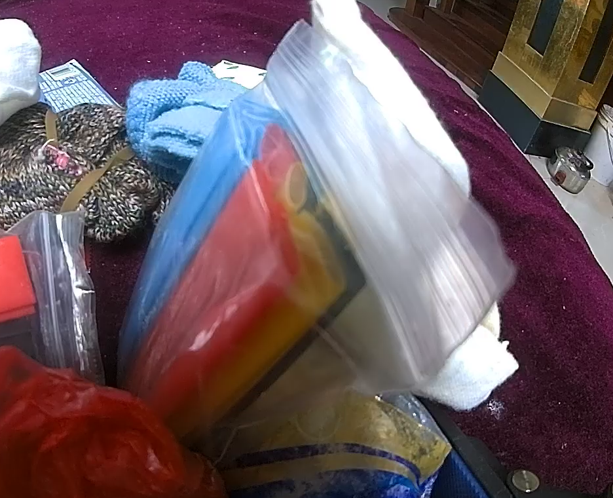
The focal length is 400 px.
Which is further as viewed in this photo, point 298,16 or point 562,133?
point 562,133

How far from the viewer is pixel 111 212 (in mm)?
105

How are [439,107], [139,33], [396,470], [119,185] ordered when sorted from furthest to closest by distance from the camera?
[139,33] > [439,107] > [119,185] > [396,470]

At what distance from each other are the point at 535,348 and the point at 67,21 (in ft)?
1.45

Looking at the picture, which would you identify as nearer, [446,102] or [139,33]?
[446,102]

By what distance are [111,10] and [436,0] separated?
3.21 metres

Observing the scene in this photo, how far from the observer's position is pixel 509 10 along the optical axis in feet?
7.64

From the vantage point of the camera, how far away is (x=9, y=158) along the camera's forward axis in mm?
91

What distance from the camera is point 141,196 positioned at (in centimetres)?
10.9

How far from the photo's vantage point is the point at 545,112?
158.0 centimetres

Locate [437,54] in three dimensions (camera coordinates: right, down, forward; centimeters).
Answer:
(86.9, -122.1, 226.1)

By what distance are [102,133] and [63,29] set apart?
29.2 centimetres

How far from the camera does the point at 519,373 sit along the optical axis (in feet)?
0.43

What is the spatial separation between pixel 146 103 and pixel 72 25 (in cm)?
30.3

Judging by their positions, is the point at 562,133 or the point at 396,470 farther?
the point at 562,133

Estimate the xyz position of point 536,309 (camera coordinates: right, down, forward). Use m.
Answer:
(0.099, 0.023, 0.150)

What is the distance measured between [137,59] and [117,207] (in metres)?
0.19

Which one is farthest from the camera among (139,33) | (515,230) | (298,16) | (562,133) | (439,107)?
(562,133)

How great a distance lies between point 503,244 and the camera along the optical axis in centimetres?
17.1

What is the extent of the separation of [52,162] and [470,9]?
329.5 centimetres

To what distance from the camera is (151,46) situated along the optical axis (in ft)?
0.85

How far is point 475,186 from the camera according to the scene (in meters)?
0.19

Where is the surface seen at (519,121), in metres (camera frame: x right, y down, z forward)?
(1.069, -0.627, 1.730)
